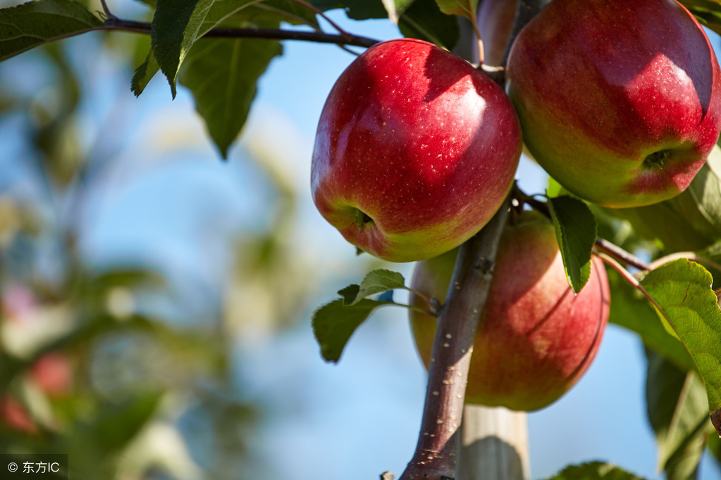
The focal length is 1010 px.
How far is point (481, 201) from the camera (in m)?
0.35
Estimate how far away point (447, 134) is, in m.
0.34
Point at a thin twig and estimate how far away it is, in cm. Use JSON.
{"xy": [247, 32], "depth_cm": 39.5}
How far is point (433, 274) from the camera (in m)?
0.41
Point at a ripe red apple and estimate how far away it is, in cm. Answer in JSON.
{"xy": [412, 151], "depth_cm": 33.8}
